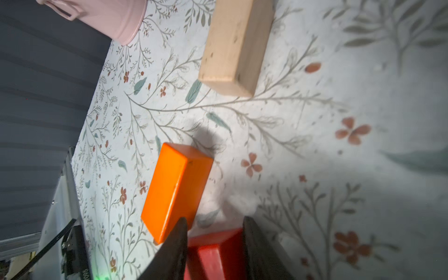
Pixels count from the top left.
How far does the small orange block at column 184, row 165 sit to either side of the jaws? 0.8 in to the left
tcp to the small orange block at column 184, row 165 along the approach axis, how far ~0.8 in
